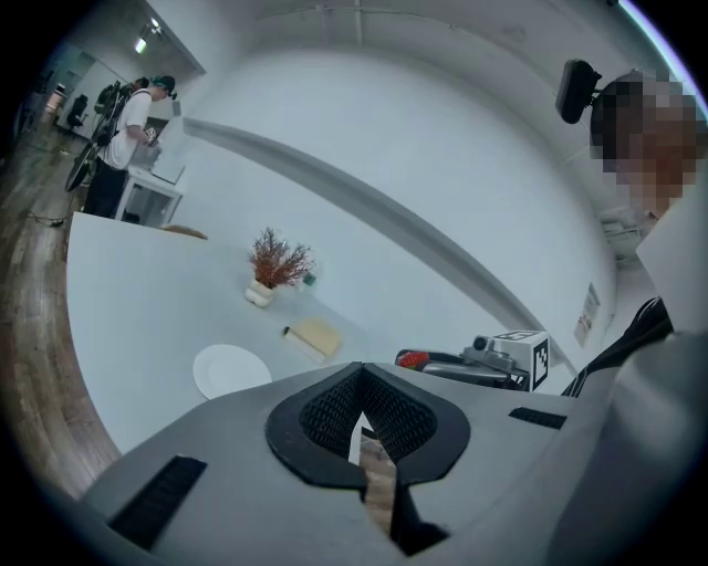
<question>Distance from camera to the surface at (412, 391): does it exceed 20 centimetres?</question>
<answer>No</answer>
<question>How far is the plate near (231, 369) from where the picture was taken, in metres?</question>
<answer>0.256 metres</answer>
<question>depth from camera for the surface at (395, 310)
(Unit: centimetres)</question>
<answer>99.8 centimetres</answer>
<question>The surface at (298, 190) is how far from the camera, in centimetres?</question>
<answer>100.2 centimetres</answer>
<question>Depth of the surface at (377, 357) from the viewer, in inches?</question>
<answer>40.3 inches</answer>
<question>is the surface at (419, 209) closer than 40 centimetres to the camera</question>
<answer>No</answer>
